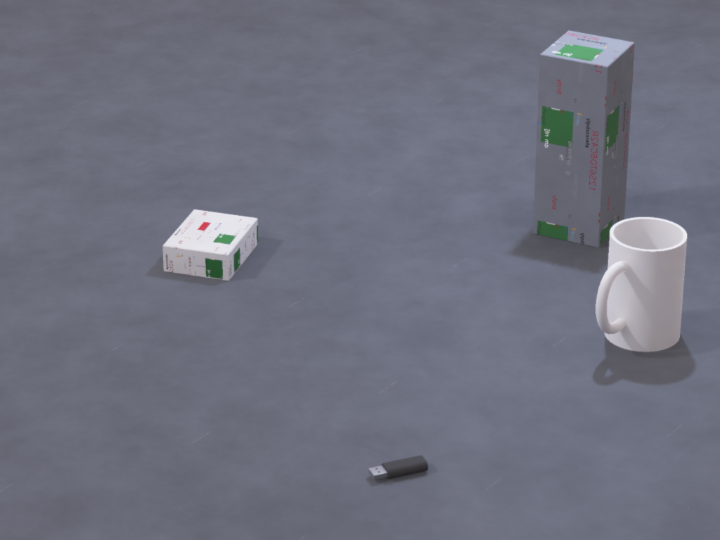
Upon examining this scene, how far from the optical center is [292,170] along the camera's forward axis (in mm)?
2451

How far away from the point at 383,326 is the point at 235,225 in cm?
21.2

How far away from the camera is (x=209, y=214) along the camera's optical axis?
2291 millimetres

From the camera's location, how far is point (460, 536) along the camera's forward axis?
1.837 m

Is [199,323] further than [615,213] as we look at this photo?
No

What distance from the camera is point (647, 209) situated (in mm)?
2368

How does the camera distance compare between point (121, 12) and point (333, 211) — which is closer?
point (333, 211)

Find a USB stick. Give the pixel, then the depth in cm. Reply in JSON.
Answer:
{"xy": [399, 467], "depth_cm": 191.0}

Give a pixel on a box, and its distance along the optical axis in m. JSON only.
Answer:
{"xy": [582, 137], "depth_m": 2.246}

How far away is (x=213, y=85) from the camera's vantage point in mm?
2657

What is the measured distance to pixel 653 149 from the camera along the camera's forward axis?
250.0cm

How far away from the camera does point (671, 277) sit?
6.810 ft

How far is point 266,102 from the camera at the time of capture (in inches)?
102.91

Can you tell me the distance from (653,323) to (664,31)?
801 millimetres

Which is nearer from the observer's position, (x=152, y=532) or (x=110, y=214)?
(x=152, y=532)

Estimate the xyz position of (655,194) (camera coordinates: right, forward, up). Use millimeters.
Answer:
(305, 2400, 78)

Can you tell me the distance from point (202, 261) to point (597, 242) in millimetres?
390

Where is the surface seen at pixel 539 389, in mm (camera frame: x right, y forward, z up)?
(158, 2044, -105)

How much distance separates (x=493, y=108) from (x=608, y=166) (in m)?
0.355
